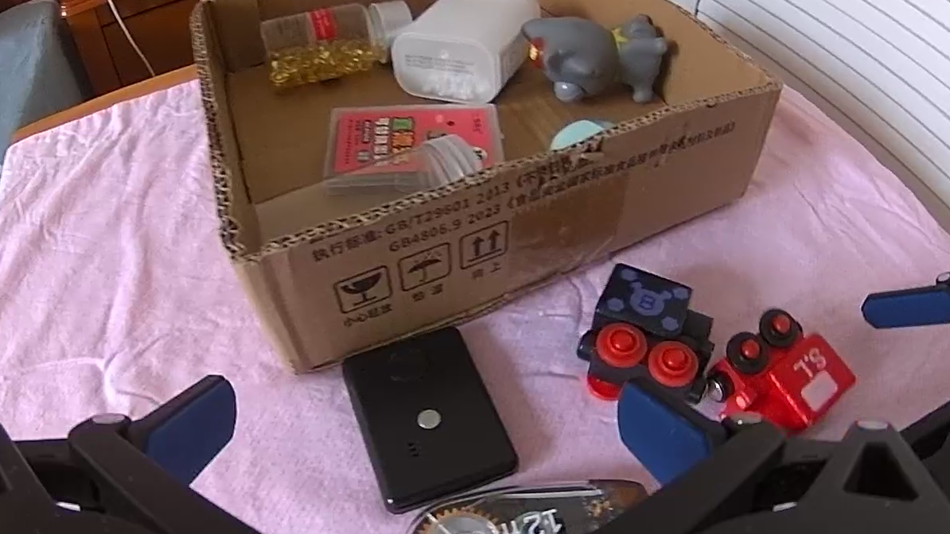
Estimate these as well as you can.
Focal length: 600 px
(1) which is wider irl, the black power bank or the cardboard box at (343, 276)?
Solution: the cardboard box
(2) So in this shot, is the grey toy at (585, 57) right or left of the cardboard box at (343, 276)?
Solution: right
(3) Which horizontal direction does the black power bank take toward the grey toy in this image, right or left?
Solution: right
